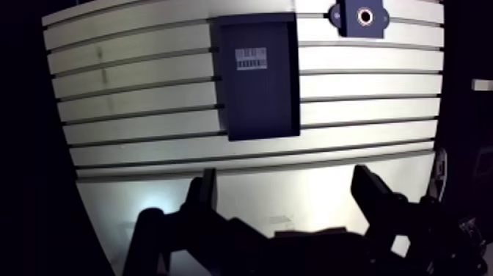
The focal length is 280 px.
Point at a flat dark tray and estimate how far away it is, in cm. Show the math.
Location: (257, 76)
Edge pixels: (214, 78), (299, 74)
Size in the image = sqrt((299 - 214)^2 + (78 - 74)^2) = 85 px
Physical size: about 14.3 cm
Depth = focal length * physical size / size in the image = 280 * 14.3 / 85 = 47.1 cm
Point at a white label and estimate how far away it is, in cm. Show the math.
Location: (250, 58)
Edge pixels: (235, 59), (266, 58)
Size in the image = sqrt((266 - 235)^2 + (59 - 58)^2) = 31 px
Physical size: about 5.1 cm
Depth = focal length * physical size / size in the image = 280 * 5.1 / 31 = 46.1 cm
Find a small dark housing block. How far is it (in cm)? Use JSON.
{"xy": [358, 17], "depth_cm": 40.7}
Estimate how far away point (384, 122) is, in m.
0.506
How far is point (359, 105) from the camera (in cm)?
49.0
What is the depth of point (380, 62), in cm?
45.9
